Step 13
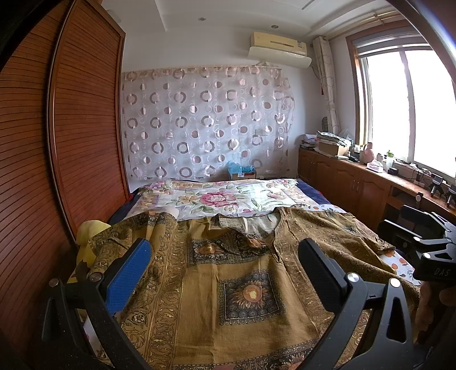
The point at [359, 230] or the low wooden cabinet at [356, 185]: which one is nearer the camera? the point at [359, 230]
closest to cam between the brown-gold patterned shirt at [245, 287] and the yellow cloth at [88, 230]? the brown-gold patterned shirt
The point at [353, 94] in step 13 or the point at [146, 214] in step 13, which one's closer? the point at [146, 214] in step 13
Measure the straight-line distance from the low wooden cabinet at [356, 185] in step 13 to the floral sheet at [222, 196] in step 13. roughly 1.24 metres
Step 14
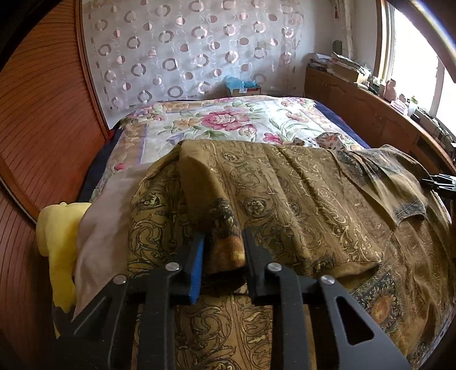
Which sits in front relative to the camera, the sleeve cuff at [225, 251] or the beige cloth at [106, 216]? the sleeve cuff
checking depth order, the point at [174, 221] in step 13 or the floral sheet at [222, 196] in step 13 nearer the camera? the point at [174, 221] in step 13
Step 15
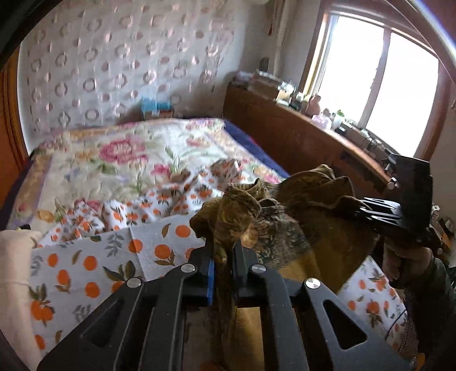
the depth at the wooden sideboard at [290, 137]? roughly 1.38 metres
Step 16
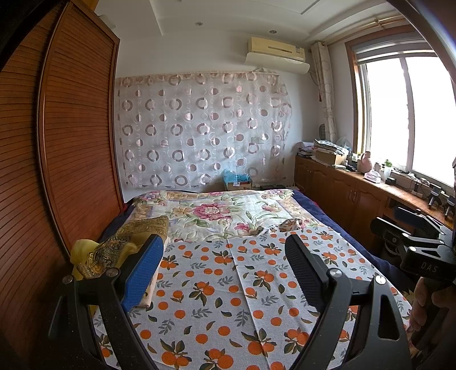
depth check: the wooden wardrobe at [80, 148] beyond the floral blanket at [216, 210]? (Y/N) N
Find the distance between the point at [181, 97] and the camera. roughly 1.76 metres
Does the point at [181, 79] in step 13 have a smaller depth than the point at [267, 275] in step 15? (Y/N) N
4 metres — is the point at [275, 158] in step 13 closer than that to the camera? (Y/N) Y
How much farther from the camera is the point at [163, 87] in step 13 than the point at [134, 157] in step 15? 0.95 metres
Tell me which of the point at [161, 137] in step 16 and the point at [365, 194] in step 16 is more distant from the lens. the point at [161, 137] in step 16
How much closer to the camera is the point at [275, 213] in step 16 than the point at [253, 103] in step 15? 0.42 metres
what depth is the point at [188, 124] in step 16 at roughly 1.88 metres
